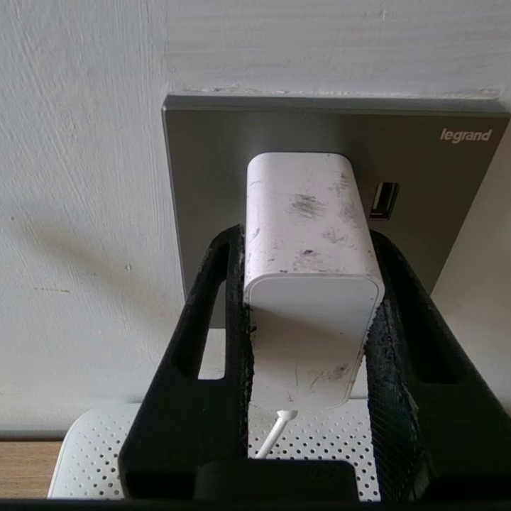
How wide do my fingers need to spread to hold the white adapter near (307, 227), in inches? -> around 1.1 in
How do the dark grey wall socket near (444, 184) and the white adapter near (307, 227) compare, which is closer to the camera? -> the white adapter
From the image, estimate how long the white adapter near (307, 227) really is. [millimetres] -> around 69 mm
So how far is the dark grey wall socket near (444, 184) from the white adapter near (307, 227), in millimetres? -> around 51 mm
